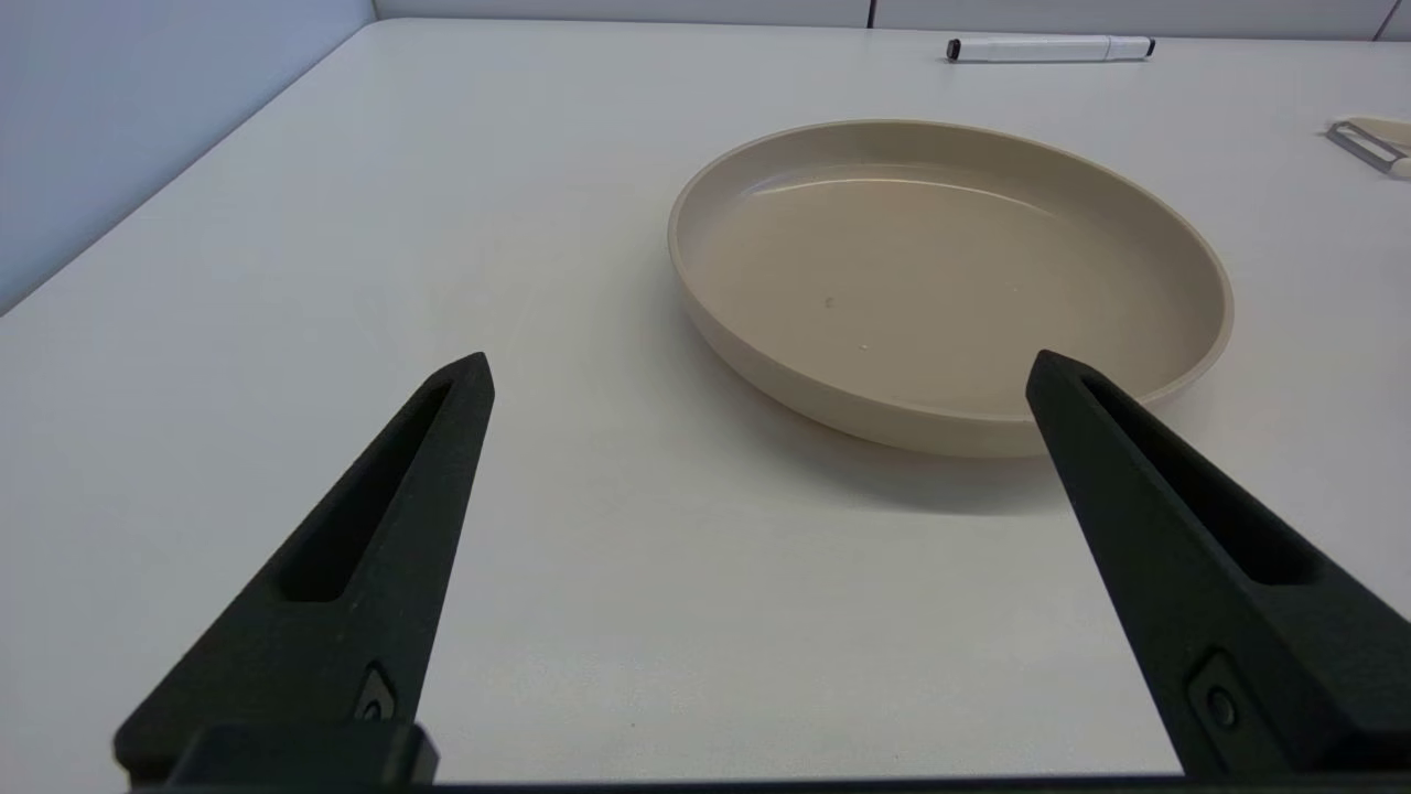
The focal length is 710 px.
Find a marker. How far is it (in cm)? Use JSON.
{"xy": [972, 47], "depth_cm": 50.7}
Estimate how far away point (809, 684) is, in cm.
17.9
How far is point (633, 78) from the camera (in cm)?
48.7
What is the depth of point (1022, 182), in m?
0.341
